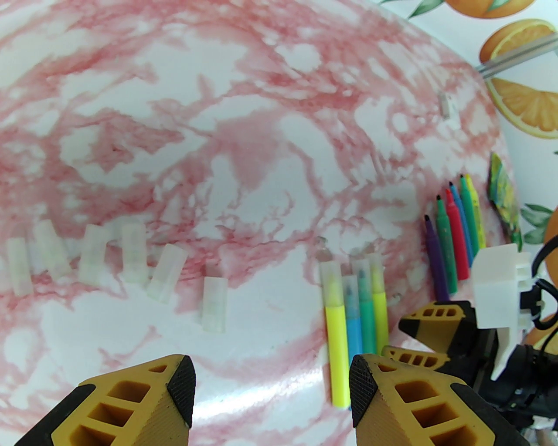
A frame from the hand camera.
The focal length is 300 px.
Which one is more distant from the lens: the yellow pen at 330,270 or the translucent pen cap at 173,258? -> The yellow pen
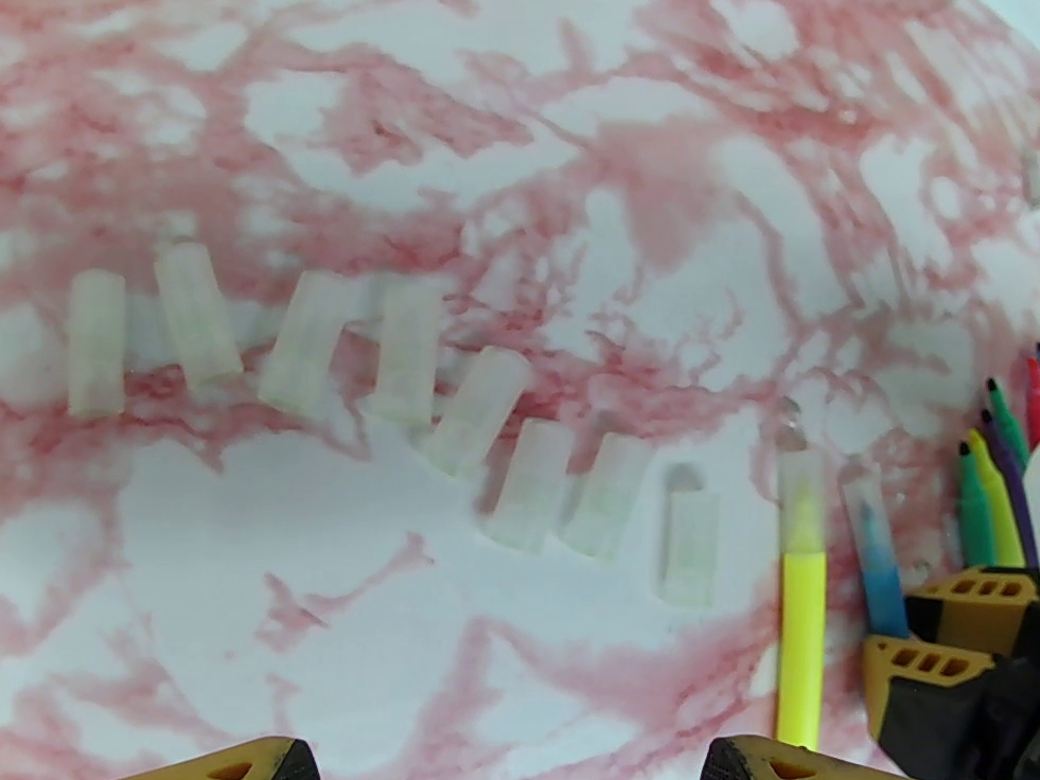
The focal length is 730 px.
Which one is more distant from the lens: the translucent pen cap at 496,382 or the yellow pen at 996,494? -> The yellow pen
